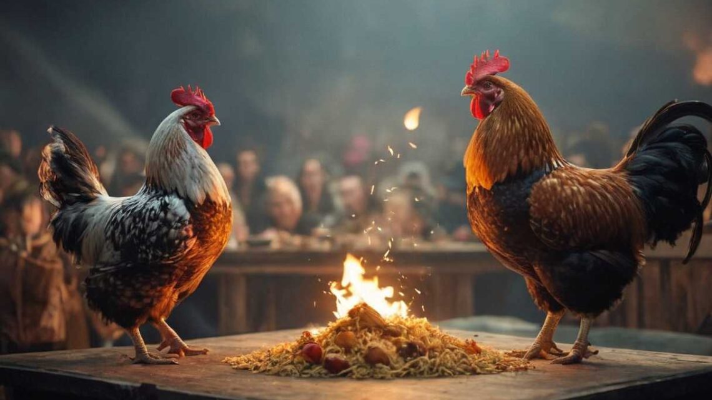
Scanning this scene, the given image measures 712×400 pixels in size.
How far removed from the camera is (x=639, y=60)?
42.3 ft

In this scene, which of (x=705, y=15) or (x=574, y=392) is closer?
(x=574, y=392)

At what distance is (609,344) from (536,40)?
763 cm

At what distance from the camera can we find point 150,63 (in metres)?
12.0

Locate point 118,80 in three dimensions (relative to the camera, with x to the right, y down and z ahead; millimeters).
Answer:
(-3448, -1744, 11672)

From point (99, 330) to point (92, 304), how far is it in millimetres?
4273

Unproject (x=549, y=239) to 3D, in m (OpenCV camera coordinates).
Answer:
(0.97, 0.20, 4.01)

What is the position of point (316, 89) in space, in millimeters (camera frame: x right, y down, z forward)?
(-676, -1884, 13672)

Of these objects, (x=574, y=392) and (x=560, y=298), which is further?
(x=560, y=298)

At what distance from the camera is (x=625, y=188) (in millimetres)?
4191

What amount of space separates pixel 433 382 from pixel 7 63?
27.9 ft

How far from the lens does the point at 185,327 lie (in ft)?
32.1

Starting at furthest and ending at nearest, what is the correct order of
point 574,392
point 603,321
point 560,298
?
point 603,321, point 560,298, point 574,392

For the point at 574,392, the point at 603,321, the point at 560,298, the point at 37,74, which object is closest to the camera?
the point at 574,392

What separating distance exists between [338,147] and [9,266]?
6230 millimetres

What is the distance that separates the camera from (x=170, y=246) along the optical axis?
415 cm

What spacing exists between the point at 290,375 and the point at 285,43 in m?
10.4

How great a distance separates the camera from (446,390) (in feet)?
11.1

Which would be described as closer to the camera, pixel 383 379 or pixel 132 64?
pixel 383 379

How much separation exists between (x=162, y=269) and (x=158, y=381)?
28.8 inches

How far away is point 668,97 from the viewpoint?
40.2 ft

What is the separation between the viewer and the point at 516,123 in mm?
4164

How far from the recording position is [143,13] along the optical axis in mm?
11953
